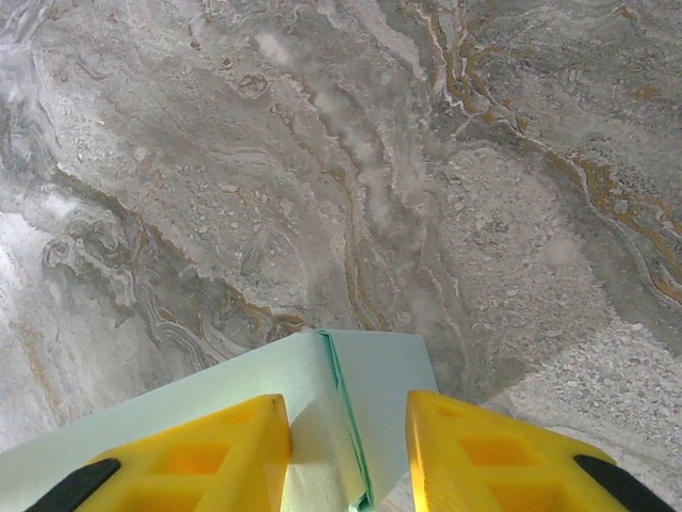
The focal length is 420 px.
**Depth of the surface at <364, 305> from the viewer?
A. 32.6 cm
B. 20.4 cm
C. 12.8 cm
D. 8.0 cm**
B

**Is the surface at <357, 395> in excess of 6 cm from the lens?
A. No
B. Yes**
B

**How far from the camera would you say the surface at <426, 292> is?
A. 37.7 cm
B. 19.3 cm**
B

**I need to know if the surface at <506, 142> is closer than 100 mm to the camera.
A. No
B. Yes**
A

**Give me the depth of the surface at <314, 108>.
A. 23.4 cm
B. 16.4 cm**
A

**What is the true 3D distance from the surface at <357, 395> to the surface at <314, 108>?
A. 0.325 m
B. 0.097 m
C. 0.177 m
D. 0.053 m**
C

